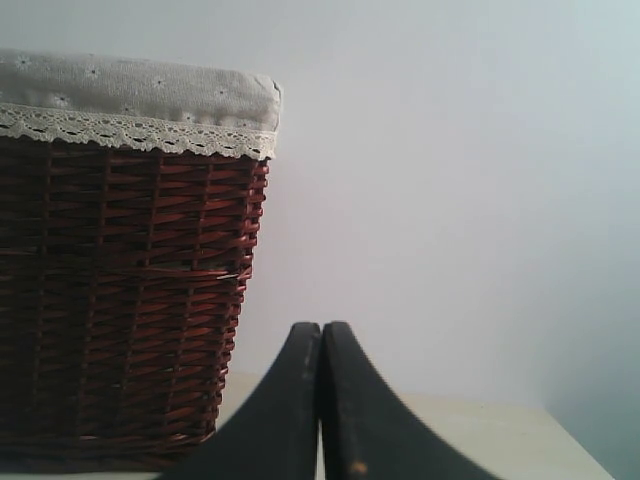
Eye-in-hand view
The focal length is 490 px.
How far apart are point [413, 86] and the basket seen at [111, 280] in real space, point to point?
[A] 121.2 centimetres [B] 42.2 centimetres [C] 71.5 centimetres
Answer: B
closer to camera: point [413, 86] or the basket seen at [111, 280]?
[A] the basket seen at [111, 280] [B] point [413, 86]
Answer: A
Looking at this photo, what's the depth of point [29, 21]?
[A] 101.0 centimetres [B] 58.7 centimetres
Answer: B
